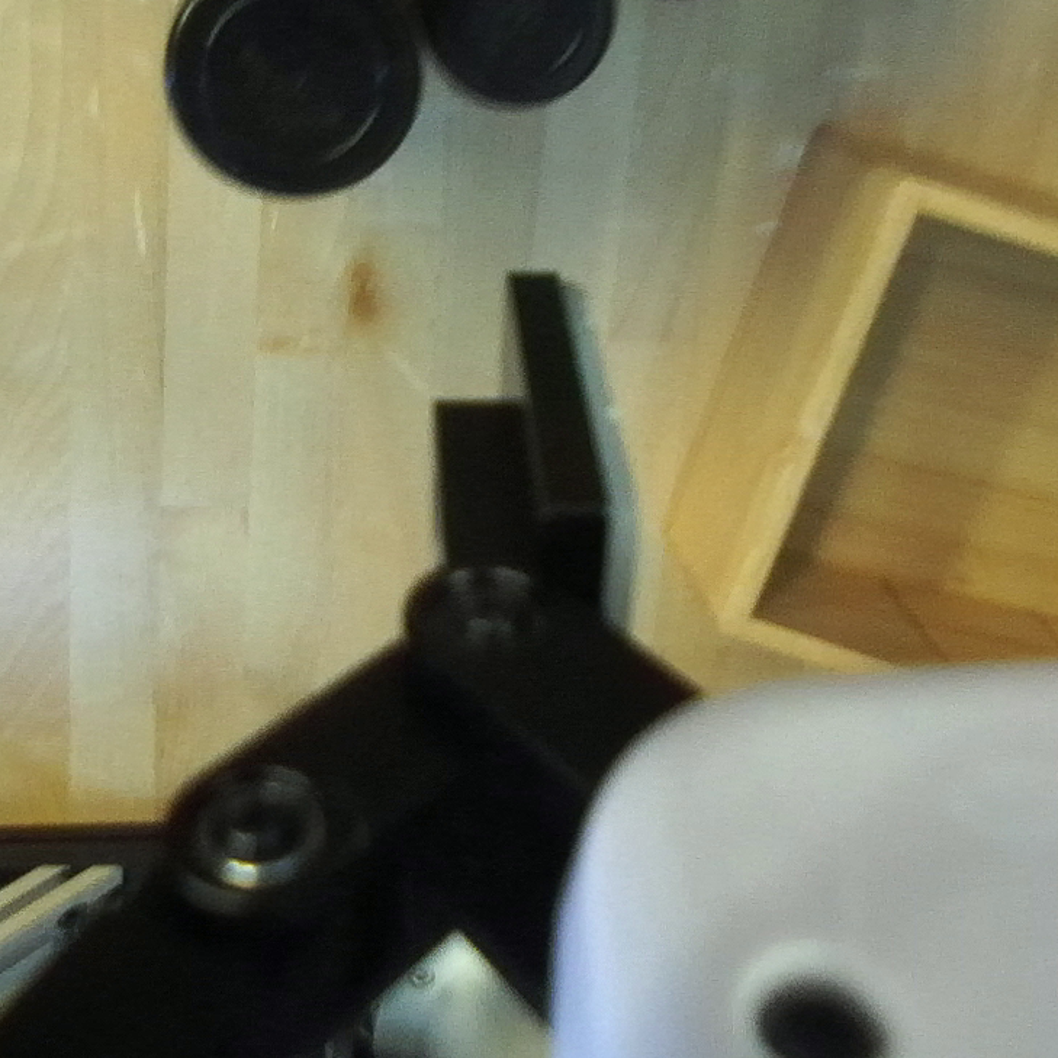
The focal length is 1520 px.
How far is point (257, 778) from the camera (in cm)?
10.6
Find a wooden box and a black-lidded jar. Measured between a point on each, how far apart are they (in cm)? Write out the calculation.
Wooden box: at (1057, 441), depth ≈ 51.1 cm
Black-lidded jar: at (293, 71), depth ≈ 32.5 cm
Offset across the image ≈ 26.2 cm
Depth offset = 51.1 − 32.5 = 18.6 cm
Total distance = √(offset across the image² + depth offset²) = √(26.2² + 18.6²) = 32.1 cm
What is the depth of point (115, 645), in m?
0.507
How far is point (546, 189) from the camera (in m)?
0.473
